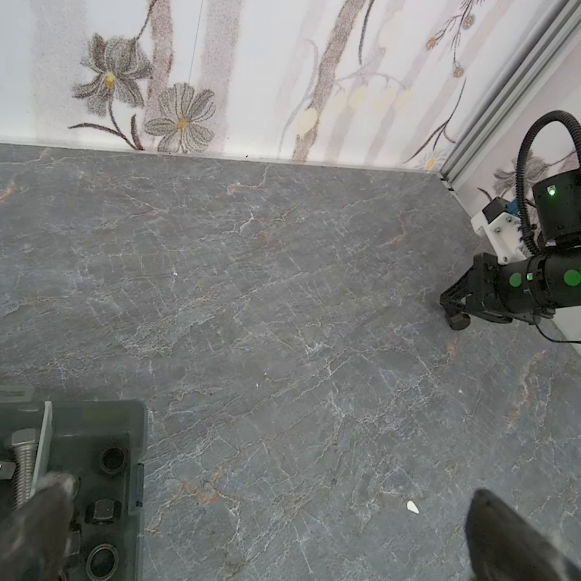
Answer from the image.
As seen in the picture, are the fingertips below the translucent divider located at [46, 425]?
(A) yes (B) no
(A)
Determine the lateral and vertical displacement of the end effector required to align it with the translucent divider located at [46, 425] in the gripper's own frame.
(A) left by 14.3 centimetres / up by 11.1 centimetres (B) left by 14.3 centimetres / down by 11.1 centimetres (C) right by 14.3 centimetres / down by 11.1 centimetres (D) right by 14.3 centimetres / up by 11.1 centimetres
(B)
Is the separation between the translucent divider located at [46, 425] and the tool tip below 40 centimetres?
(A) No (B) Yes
(B)
